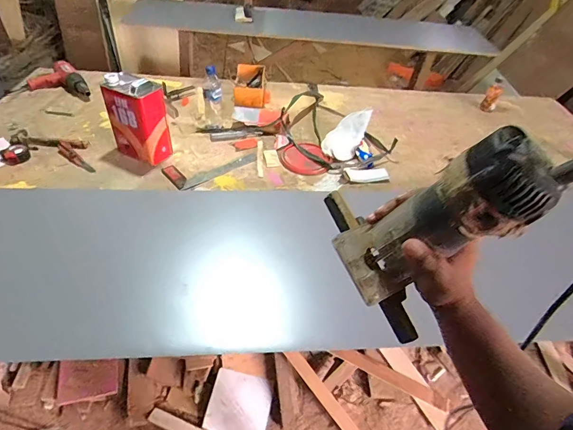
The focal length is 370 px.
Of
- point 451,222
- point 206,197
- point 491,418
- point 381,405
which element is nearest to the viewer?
point 451,222

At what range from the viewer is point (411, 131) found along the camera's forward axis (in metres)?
1.546

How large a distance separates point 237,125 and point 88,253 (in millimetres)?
712

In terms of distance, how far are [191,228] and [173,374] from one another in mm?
676

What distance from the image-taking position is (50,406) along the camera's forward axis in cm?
137.4

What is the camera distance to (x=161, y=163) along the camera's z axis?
1.259 m

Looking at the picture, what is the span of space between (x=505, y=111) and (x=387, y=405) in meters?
1.442

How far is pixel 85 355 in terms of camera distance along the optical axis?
1202 mm

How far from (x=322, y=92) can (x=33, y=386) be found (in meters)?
1.767

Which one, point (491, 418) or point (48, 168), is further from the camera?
point (48, 168)

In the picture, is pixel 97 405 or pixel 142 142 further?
pixel 97 405

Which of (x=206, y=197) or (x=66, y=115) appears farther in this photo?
(x=66, y=115)

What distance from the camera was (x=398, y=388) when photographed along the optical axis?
5.068 ft

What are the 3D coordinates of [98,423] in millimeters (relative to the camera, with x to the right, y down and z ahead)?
(-713, 789, 1397)

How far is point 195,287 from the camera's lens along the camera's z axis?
124.9 centimetres

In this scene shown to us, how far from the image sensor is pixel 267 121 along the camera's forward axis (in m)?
1.537

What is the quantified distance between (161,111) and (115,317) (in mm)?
695

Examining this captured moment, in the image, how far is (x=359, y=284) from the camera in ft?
1.376

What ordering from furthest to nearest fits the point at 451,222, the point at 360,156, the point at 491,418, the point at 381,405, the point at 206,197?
the point at 381,405 → the point at 360,156 → the point at 206,197 → the point at 491,418 → the point at 451,222

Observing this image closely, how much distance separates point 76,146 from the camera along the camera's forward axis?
4.212 feet

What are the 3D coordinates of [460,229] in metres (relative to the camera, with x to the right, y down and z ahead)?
(0.151, 0.013, 0.320)

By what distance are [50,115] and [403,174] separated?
1369mm

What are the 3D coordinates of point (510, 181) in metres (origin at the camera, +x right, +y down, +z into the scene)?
(0.169, -0.025, 0.278)
